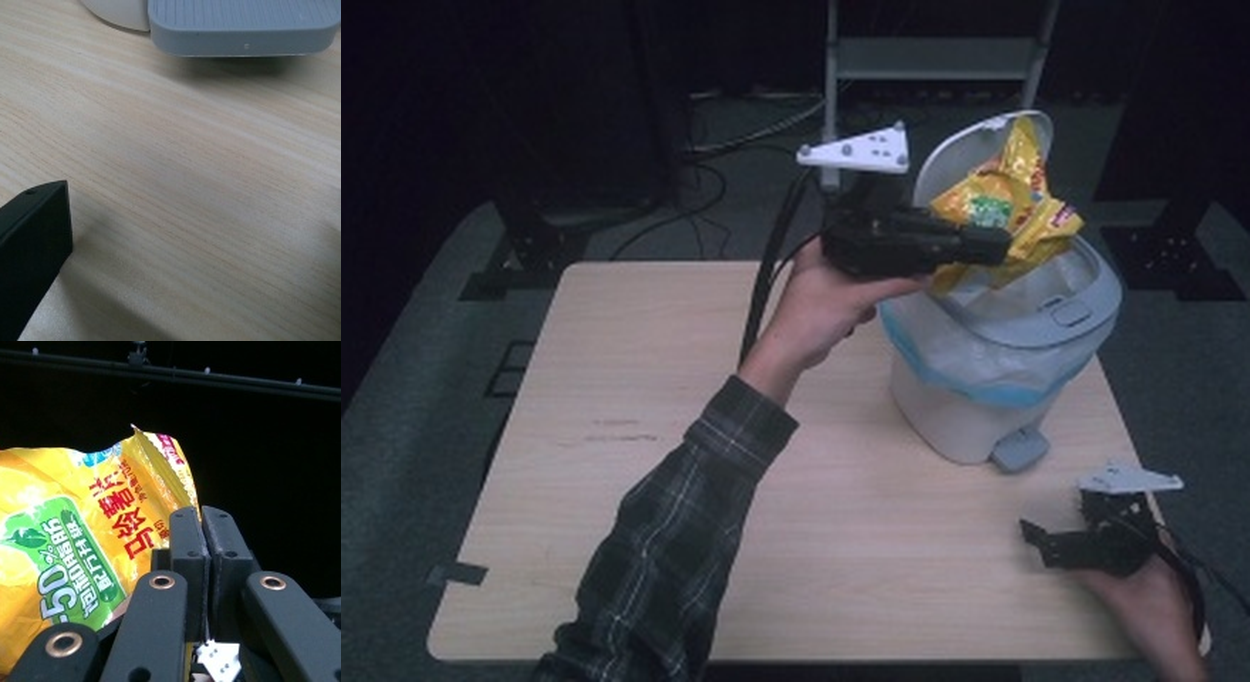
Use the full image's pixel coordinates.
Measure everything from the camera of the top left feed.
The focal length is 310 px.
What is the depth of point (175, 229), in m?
0.103
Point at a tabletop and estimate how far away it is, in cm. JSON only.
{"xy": [179, 176], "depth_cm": 11.1}
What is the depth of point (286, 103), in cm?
12.7
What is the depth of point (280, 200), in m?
0.107
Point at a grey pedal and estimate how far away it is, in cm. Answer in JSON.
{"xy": [243, 23], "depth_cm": 10.0}
